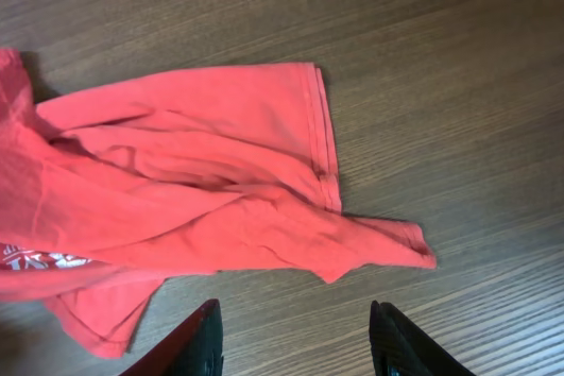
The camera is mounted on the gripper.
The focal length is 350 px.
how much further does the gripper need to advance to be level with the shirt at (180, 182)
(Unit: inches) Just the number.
8.8
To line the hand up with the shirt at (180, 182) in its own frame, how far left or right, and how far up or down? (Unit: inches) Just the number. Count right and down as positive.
(-4.6, 2.2)
